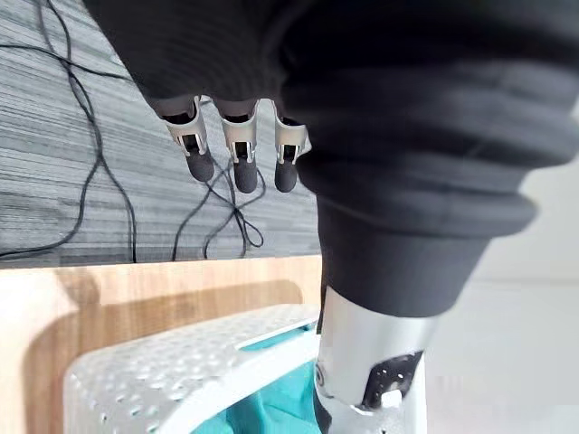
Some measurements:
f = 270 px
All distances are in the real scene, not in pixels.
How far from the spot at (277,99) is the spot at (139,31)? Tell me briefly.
Roughly 0.034 m.

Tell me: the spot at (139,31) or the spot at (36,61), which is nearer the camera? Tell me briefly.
The spot at (139,31) is closest.

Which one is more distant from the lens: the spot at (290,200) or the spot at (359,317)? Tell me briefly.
The farther one is the spot at (290,200).

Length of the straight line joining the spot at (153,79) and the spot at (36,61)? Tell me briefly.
~0.644 m

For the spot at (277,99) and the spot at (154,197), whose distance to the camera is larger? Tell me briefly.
The spot at (154,197).

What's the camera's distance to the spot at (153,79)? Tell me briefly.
Depth: 0.078 m.

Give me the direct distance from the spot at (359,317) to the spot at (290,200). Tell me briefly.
It's about 0.892 m.

